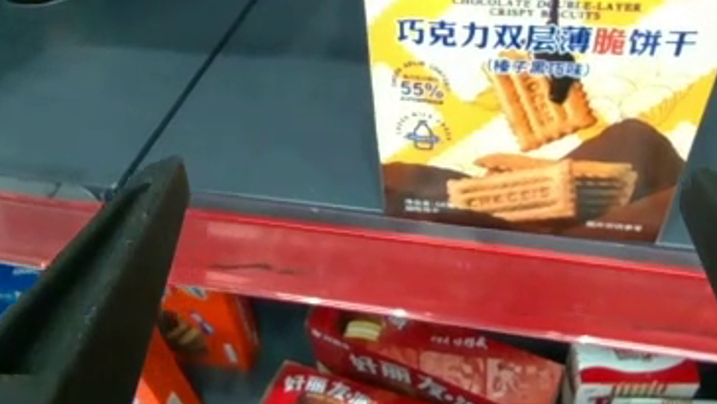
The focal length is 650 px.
Query: Of the two, the point at (522, 198) and the point at (22, 182), which one is farther back?
Result: The point at (22, 182)
Query: Of the two, the point at (442, 34) and the point at (704, 213), which one is farther back?
Result: The point at (442, 34)
Query: Of the two, the point at (81, 162) and the point at (477, 306), which one is farther back?
Result: The point at (81, 162)
Query: Report the point-to-point distance between the point at (522, 198) and the point at (477, 306). (in centimeters)
Result: About 5.5cm
Query: Please verify whether the lens is less than 60cm from the point at (456, 235). Answer yes or no.
Result: Yes
Query: I'm wondering how far the point at (81, 162) is from the point at (704, 213). (in centimeters)
Result: About 30.4cm
